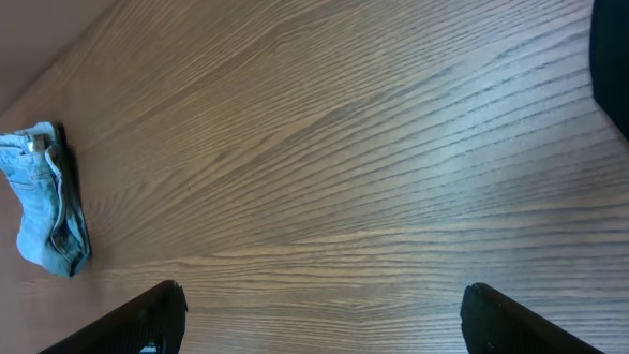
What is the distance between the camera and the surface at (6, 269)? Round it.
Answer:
~0.91 metres.
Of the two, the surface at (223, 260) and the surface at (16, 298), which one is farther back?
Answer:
The surface at (16, 298).
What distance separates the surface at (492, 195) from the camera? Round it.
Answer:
~0.27 metres.
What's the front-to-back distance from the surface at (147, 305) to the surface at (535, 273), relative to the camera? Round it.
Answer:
~0.18 metres.
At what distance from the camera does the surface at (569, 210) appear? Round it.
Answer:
~0.24 metres.
